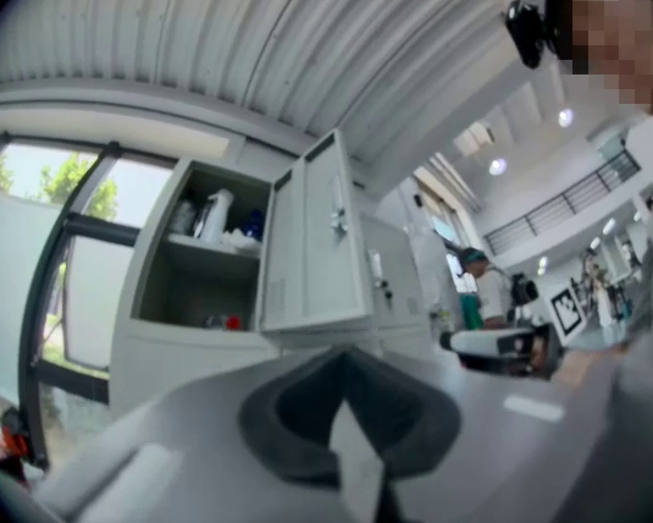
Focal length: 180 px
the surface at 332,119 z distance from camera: 123.9 cm.
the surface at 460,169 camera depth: 421.9 cm.
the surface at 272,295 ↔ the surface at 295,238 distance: 12.8 cm.
